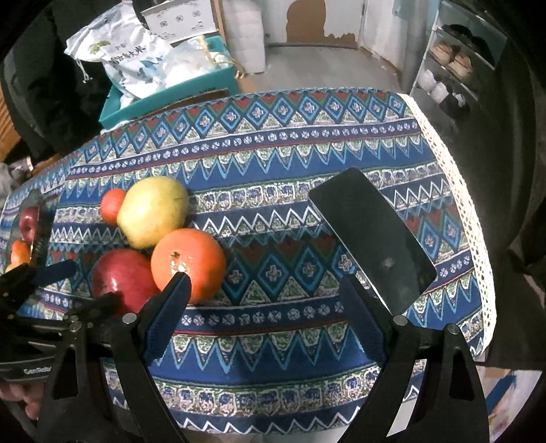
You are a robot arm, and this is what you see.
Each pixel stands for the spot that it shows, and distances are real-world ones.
Please compute the straight-line distance between the spot at pixel column 169, row 233 and the spot at pixel column 339, row 182.

The vector from the spot at pixel column 169, row 233 to the spot at pixel column 339, row 182 has a length of 18 cm.

What's the straight distance from the spot at pixel column 368, row 288 over to the spot at pixel column 229, row 327?

The 3D distance between the spot at pixel column 368, row 288 and the spot at pixel column 229, row 327 comes to 13 cm.

Checking: how far is the spot at pixel column 158, row 340 from the spot at pixel column 224, row 382?

As the crow flies, the spot at pixel column 158, row 340 to the spot at pixel column 224, row 382 is 11 cm.

How far is the spot at pixel column 368, row 288 from me, looking through this camera?

The range from the camera to the spot at pixel column 368, row 288 is 17 cm.

Camera-to-spot at pixel column 339, row 182 range?

Measured from the camera, the spot at pixel column 339, row 182 is 22 cm away.

